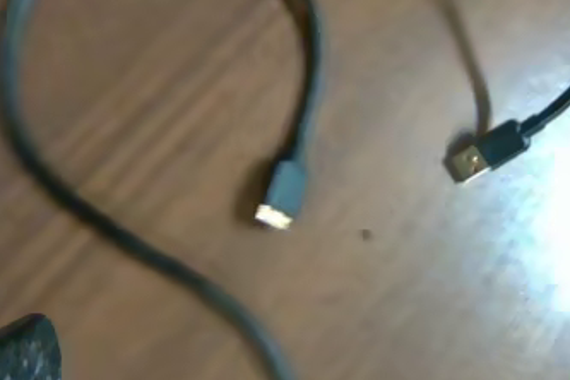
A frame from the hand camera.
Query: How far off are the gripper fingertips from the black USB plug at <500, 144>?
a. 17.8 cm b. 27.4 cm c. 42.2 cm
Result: a.
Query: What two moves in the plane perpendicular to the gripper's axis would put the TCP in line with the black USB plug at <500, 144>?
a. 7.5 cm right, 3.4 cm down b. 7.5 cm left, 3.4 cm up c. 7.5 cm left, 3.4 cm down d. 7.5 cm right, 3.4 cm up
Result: a.
